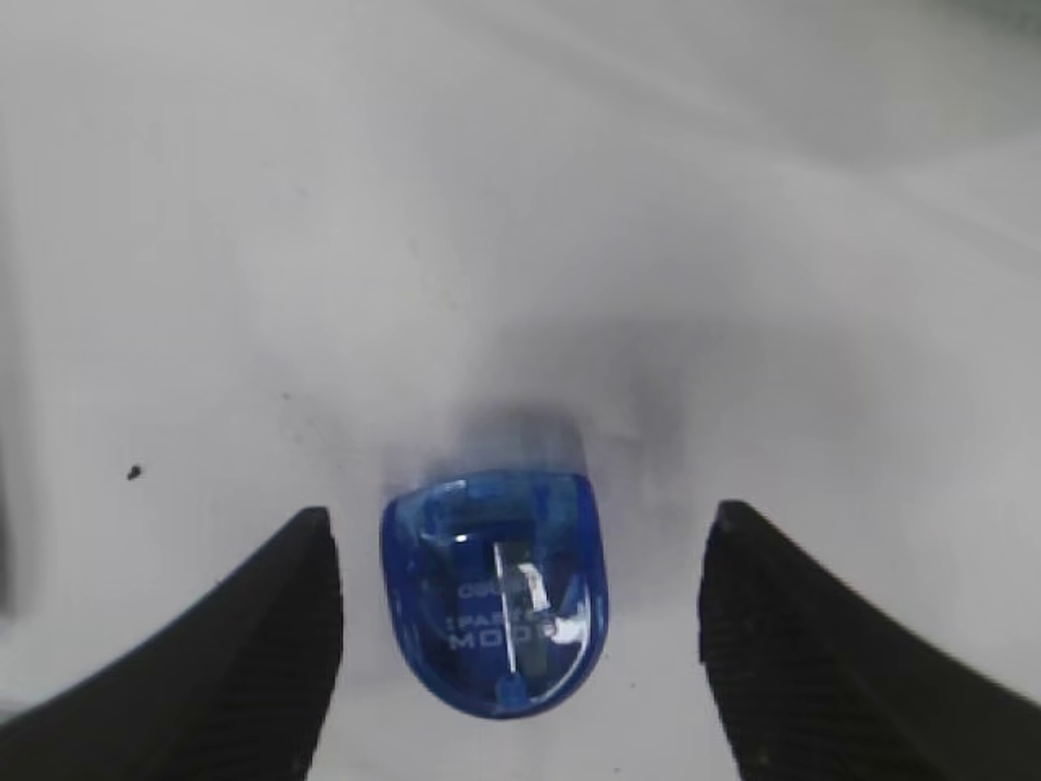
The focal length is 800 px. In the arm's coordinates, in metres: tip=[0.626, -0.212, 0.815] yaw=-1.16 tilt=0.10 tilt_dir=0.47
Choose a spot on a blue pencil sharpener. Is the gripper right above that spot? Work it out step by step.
Blue pencil sharpener: pixel (496, 581)
Where the gripper would land: (515, 499)
Gap right in the image ~ -0.003 m
Gap up in the image ~ -0.012 m
Image right, in the arm's axes = (cos(yaw), sin(yaw)) = (cos(-1.16), sin(-1.16)) = (0.399, -0.917)
Image up, in the arm's axes = (-sin(yaw), cos(yaw)) = (0.917, 0.399)
Move = gap right * image right + gap up * image up = -0.003 * (0.399, -0.917) + (-0.012) * (0.917, 0.399) = (-0.012, -0.002) m
Target = tip + move = (0.626, -0.212) + (-0.012, -0.002) = (0.614, -0.214) m
Length of the move = sqrt((-0.012)**2 + (-0.002)**2) = 0.012 m
Lined up (within 0.02 m)? 0.012 < 0.02, so yes
